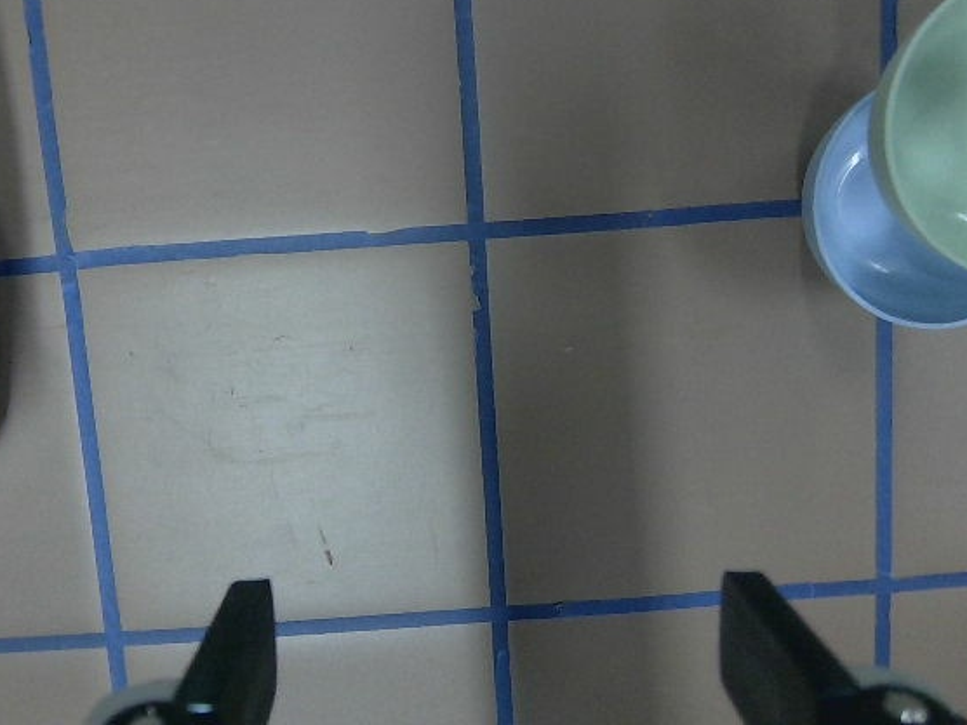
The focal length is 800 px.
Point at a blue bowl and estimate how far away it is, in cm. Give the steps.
Location: (865, 247)
Edge pixels: (823, 141), (935, 327)
Size in the image = √((935 - 823)² + (327 - 141)²) = 217 px
True size ≈ 11.5 cm
Distance = focal length × true size / size in the image = 800 × 11.5 / 217 = 42.4 cm
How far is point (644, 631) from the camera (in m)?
0.506
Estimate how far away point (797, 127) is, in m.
0.460
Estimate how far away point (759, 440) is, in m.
0.488
